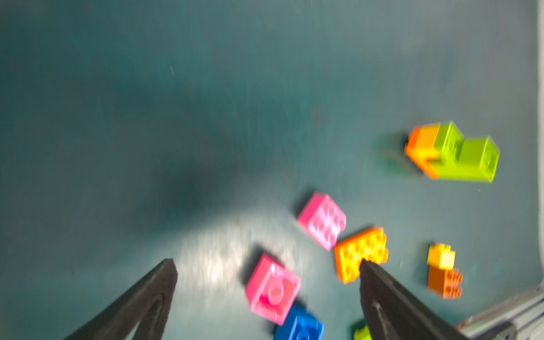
- Tell me the move, in the camera's own directions (left/right, up/down, forward/back), that brings the orange oblong brick seen at (363,246) to where the magenta brick seen at (322,218) is. Answer in cm.
= left: 5.1, up: 3.4 and back: 2.9
- From the camera's viewpoint, is the blue brick seen at (301,327) to the left of the gripper?
= No
- In the image, to move the blue brick seen at (301,327) to the orange oblong brick seen at (363,246), is the direction down or up?
= up
- Does pushing the gripper 1 cm ahead make its fingertips overshoot the blue brick seen at (301,327)?
= No
